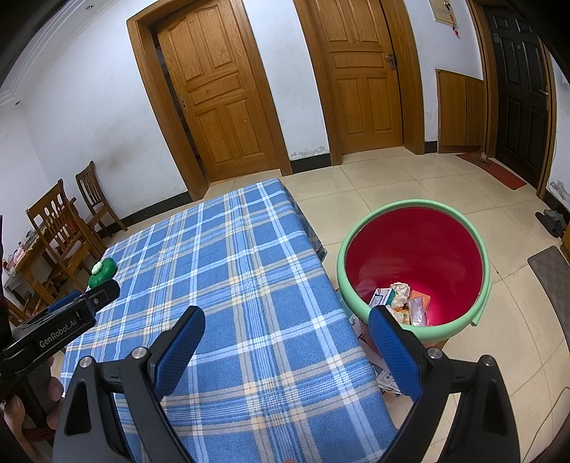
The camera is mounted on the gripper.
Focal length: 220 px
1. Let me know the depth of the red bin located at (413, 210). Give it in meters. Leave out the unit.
0.344
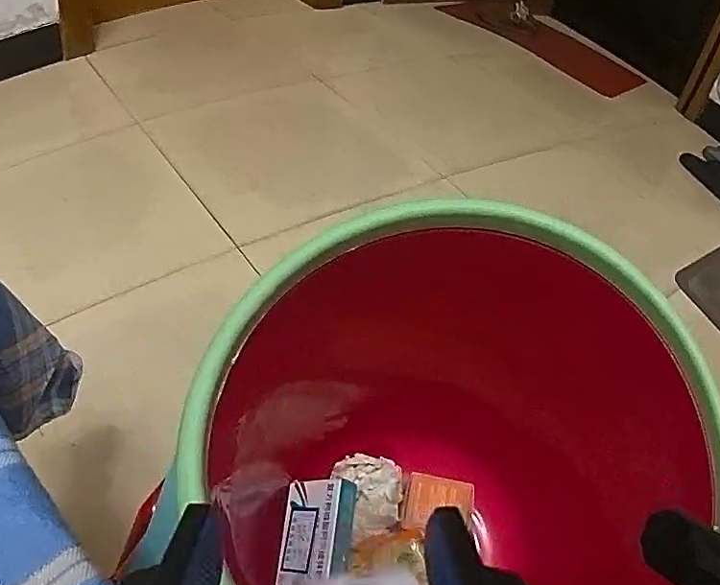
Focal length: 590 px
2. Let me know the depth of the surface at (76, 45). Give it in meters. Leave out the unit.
1.490
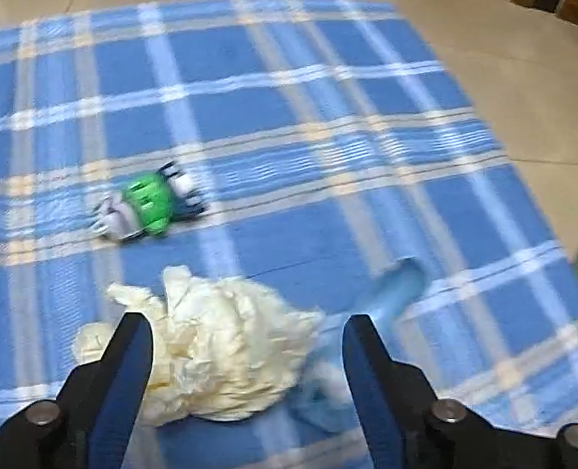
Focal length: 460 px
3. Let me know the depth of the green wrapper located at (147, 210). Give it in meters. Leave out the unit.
0.182
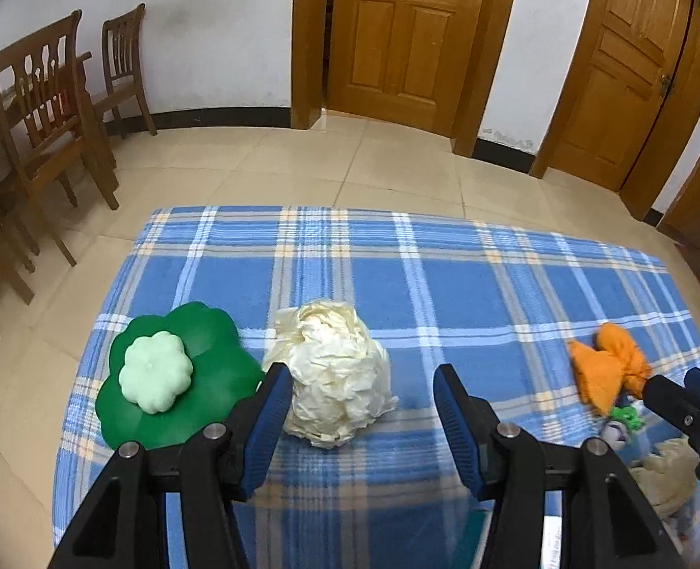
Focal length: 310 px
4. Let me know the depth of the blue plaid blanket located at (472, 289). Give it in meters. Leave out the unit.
0.198
